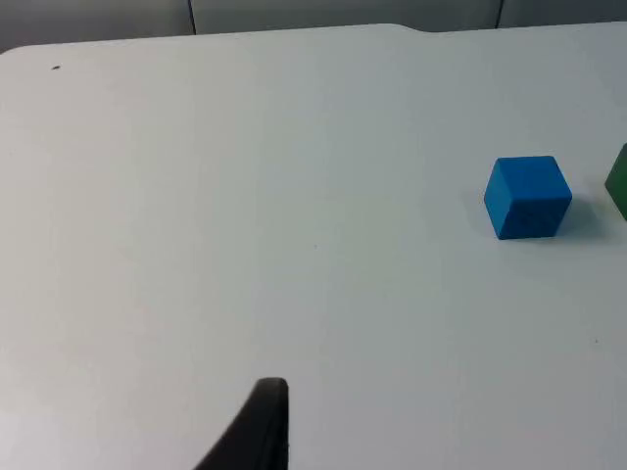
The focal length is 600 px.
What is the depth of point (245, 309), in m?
0.482
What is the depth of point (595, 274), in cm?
50.0
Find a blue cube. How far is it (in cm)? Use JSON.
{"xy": [527, 198], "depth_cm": 49.0}
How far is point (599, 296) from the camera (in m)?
0.486
